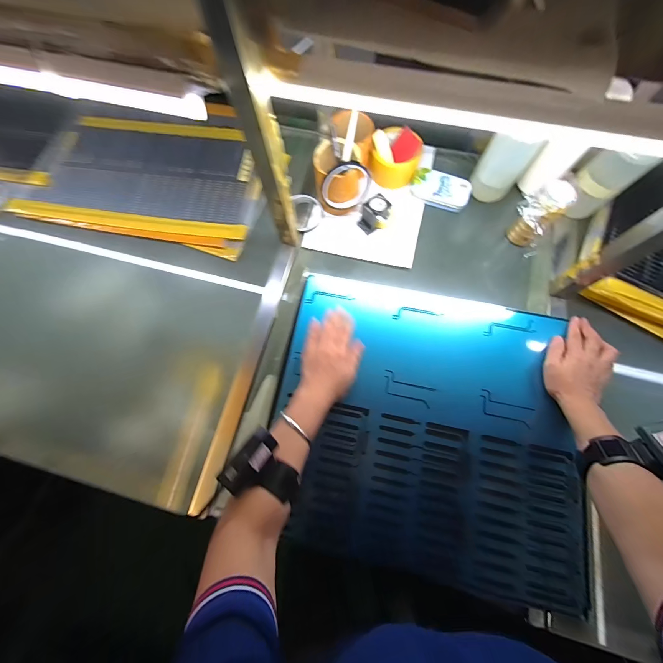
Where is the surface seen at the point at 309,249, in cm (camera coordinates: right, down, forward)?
(-4.4, -16.3, 56.8)

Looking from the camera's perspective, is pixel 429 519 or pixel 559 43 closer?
pixel 559 43

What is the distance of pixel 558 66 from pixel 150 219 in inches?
25.86

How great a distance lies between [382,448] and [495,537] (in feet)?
0.666

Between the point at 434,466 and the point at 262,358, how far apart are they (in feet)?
1.092

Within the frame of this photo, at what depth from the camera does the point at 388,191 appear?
0.590m

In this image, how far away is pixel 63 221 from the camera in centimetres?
58.6

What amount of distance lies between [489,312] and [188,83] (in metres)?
0.536

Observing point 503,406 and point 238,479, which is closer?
point 238,479

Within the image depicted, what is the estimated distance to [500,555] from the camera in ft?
1.378

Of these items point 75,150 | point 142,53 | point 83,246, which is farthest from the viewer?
point 83,246

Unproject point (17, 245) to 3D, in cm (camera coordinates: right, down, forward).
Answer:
(-90.7, -24.9, 82.8)

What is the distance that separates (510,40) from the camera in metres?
0.265

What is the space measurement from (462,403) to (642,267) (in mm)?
411

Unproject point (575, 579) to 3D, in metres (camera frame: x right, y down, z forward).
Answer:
(0.342, 0.348, 0.403)

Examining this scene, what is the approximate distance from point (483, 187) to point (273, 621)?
0.704m

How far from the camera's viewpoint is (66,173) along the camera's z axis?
630 mm

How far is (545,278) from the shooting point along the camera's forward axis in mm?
541

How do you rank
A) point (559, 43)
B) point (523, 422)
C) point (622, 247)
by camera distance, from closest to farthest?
point (559, 43) < point (622, 247) < point (523, 422)

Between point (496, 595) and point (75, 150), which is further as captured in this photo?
point (75, 150)

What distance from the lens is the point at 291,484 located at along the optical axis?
348mm

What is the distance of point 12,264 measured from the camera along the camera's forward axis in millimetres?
784

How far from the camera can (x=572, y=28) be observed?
0.840 feet
